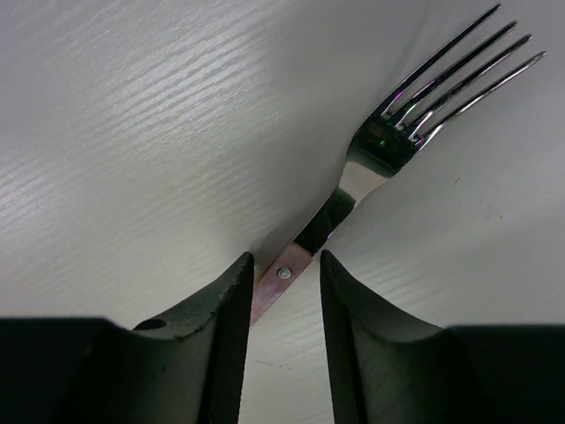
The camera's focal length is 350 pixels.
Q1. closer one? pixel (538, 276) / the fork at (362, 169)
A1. Going with the fork at (362, 169).

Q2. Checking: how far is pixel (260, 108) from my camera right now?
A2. 12.5 cm, roughly.

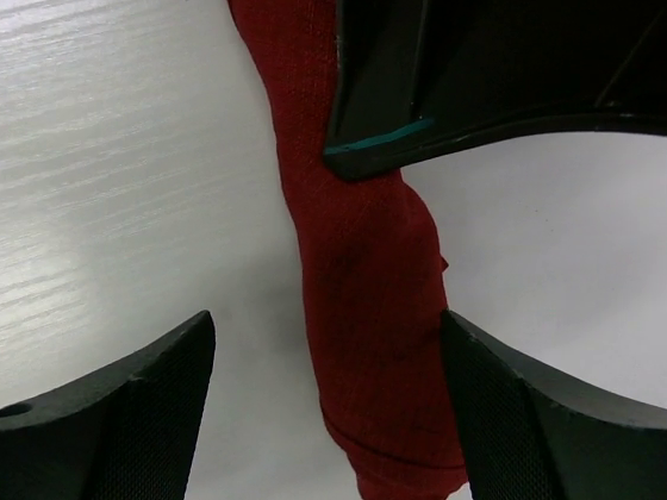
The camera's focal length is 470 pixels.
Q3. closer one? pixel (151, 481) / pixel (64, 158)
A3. Going with pixel (151, 481).

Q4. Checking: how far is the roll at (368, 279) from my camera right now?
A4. 15.0 cm, roughly.

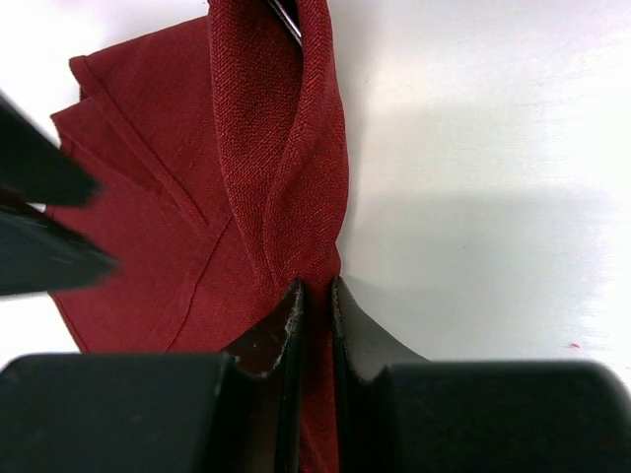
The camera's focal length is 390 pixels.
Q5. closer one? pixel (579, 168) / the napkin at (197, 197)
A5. Going with pixel (579, 168).

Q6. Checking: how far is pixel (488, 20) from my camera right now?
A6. 11.7 cm, roughly.

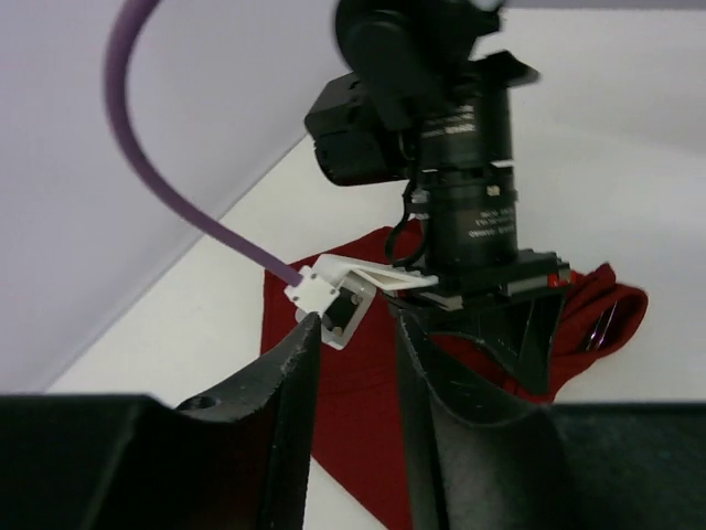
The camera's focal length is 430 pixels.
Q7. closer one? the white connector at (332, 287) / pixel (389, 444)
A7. Going with the white connector at (332, 287).

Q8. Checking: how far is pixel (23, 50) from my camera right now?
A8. 41.3 cm, roughly.

